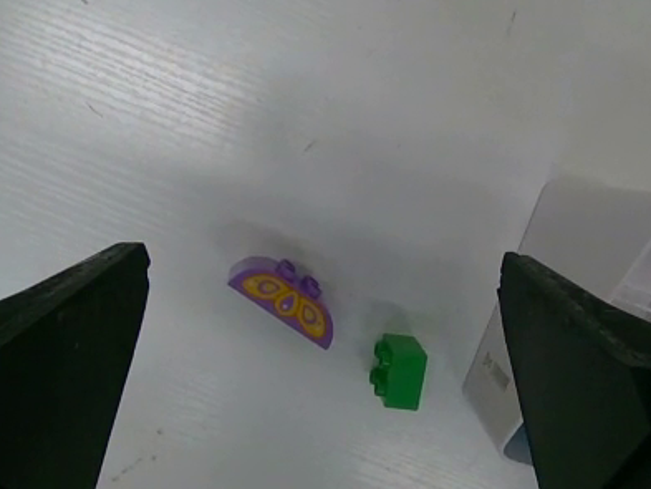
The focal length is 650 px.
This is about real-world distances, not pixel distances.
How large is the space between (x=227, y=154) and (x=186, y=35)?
0.067 m

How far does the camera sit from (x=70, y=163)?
1.143 ft

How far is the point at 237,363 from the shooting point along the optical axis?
377mm

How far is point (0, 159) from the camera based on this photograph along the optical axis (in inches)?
13.58

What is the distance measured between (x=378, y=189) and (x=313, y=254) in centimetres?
5.1

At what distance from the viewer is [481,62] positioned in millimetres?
359

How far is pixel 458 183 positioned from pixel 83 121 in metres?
0.208

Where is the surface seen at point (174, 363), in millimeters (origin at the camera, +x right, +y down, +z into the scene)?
(-84, 66, 374)

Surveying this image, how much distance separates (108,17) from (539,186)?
257mm

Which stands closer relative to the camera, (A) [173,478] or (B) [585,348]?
(B) [585,348]

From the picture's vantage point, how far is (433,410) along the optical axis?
0.394 meters

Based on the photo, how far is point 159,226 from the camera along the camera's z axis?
359mm

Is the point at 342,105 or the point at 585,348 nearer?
the point at 585,348

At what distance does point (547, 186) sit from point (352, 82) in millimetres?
128

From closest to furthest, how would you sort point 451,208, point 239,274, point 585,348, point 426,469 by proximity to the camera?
point 585,348 < point 239,274 < point 451,208 < point 426,469

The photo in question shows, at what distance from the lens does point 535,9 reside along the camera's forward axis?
35.6 cm

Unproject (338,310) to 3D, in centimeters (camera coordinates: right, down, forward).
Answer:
(0.8, 3.7, 37.7)

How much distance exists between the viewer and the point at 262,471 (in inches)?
15.39

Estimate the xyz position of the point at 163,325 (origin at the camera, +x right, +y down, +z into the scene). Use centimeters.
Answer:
(-9.0, 4.4, 36.9)

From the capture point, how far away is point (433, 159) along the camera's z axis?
0.366 meters

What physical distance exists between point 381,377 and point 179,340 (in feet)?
0.375

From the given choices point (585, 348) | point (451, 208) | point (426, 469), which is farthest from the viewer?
point (426, 469)

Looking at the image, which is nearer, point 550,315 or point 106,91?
point 550,315
